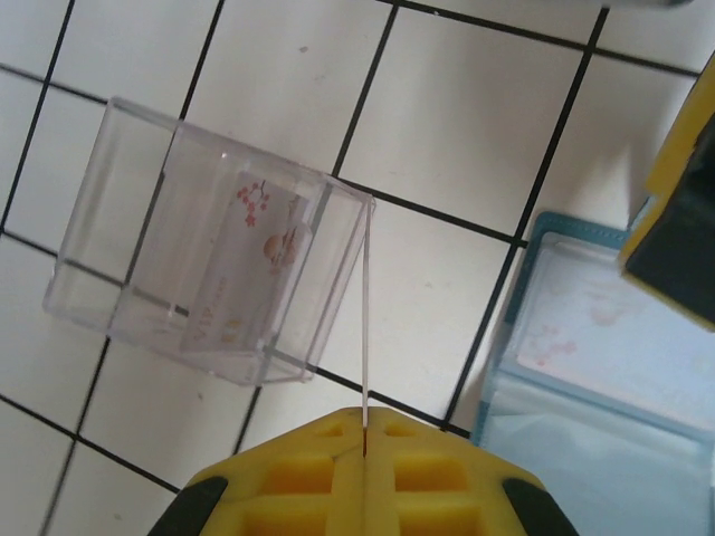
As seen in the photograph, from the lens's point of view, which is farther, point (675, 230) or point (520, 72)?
point (520, 72)

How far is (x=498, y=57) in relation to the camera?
222 millimetres

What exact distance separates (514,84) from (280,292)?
0.16m

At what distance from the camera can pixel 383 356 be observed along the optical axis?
23.2cm

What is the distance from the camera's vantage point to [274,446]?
7.3cm

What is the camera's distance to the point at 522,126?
0.22m

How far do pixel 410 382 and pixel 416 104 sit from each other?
0.14 meters

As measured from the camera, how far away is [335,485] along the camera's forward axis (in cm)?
6.2

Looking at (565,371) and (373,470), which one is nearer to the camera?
(373,470)

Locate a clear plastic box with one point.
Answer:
(134, 257)

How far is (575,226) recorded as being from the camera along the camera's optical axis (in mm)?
210

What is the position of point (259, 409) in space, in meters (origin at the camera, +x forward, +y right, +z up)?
(0.245, -0.053, -0.077)

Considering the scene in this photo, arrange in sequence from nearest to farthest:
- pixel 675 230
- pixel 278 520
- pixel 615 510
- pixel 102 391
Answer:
pixel 278 520 < pixel 675 230 < pixel 615 510 < pixel 102 391

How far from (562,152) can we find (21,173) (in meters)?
0.32

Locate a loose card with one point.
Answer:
(365, 313)

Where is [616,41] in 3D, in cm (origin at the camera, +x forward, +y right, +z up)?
(21.1, 12.6, 11.0)

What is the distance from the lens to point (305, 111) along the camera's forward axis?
242mm

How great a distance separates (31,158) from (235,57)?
0.15 m

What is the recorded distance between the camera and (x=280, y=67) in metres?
0.24
